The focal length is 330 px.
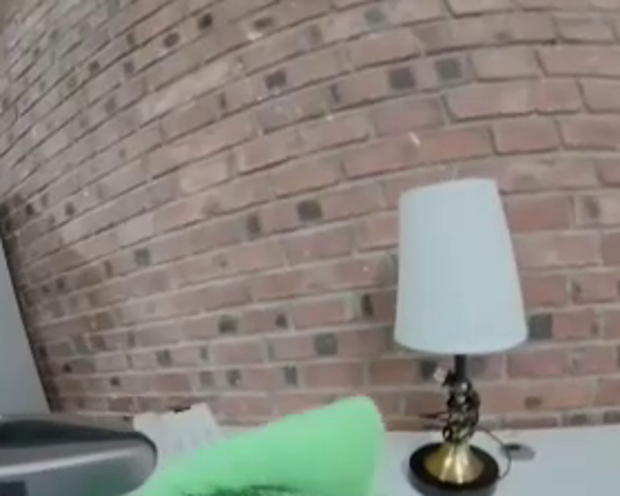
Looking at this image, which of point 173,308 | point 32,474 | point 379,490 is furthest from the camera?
point 173,308

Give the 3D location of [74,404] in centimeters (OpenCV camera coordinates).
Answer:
(-66.8, 43.3, 72.5)

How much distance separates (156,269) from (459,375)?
583 millimetres

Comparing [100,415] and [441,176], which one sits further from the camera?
[100,415]

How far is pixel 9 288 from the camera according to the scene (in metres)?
0.658

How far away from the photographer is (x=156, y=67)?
657 mm

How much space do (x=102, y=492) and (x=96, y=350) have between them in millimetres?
770

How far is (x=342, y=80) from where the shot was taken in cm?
60.8

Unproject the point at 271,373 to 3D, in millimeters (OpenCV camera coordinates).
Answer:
(-66, 241, 632)

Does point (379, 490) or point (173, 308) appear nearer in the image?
point (379, 490)

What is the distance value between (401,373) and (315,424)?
549 mm

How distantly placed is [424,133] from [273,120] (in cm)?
24.8

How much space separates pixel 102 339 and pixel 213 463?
2.619 ft

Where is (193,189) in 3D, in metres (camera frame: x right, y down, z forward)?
(-0.217, -0.123, 0.652)

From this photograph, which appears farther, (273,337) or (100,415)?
(100,415)

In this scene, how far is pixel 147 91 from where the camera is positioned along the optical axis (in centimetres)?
66.3

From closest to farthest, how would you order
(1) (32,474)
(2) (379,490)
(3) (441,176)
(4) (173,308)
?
(1) (32,474) < (2) (379,490) < (3) (441,176) < (4) (173,308)

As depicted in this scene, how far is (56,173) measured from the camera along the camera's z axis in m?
0.708

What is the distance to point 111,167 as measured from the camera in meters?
0.681

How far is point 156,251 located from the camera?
2.191ft

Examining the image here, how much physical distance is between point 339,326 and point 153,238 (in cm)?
41.7

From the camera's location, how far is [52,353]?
73.4 cm

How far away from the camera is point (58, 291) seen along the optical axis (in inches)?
28.29
